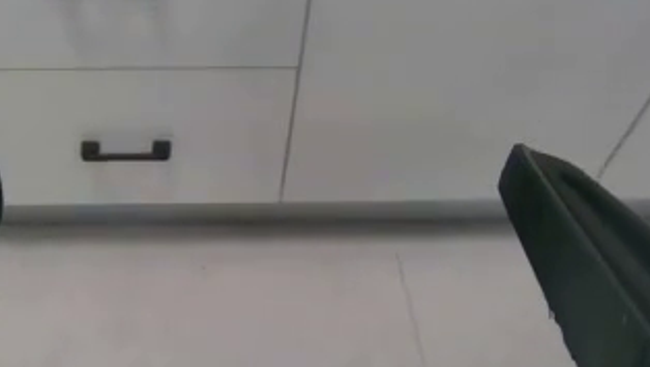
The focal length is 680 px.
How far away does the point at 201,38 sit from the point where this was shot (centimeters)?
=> 66.3 centimeters
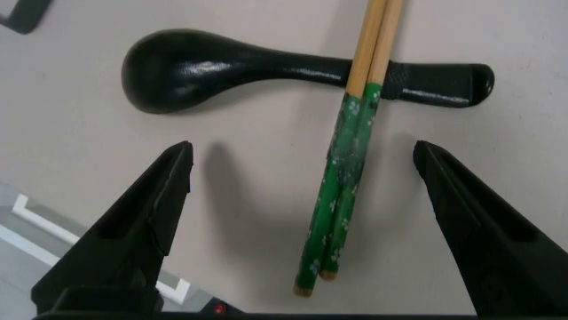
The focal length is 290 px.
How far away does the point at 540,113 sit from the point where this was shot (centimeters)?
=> 16.0 centimeters
